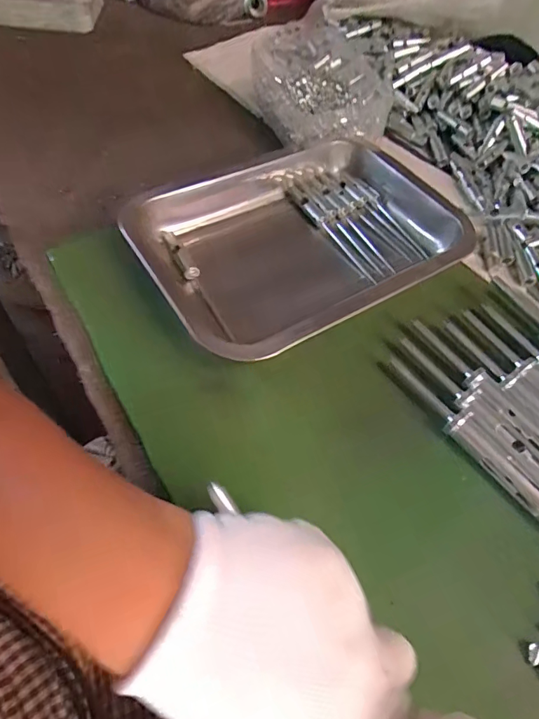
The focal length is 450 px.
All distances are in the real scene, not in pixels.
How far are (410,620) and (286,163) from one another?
38.9 centimetres

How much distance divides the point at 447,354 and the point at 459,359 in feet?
0.037

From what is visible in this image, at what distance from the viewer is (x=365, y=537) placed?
27.2 centimetres

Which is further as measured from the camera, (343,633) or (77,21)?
(77,21)

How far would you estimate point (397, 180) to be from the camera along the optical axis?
0.435 m

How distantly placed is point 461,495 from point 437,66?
494 mm

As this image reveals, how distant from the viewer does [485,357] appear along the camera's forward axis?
1.163 ft

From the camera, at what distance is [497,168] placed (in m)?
0.458

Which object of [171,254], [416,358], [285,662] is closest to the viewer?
[285,662]

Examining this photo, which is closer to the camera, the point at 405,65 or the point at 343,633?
the point at 343,633

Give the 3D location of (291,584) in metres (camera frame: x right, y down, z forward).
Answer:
(0.008, 0.083, 0.168)

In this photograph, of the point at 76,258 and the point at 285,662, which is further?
the point at 76,258

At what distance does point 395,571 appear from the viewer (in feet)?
0.861

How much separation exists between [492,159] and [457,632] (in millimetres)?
434

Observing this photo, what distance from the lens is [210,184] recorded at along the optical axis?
403 mm

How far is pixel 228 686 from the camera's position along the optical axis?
15.7 centimetres

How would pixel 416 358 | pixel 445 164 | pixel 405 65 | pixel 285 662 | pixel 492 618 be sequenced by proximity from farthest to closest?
pixel 405 65 → pixel 445 164 → pixel 416 358 → pixel 492 618 → pixel 285 662

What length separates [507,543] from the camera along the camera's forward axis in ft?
0.901

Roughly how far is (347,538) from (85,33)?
2.336 ft

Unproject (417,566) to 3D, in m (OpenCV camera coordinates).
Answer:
(0.086, 0.120, 0.264)

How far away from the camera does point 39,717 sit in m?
0.273

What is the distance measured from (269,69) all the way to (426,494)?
0.516 m

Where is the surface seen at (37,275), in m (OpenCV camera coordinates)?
(-0.191, -0.069, 0.374)
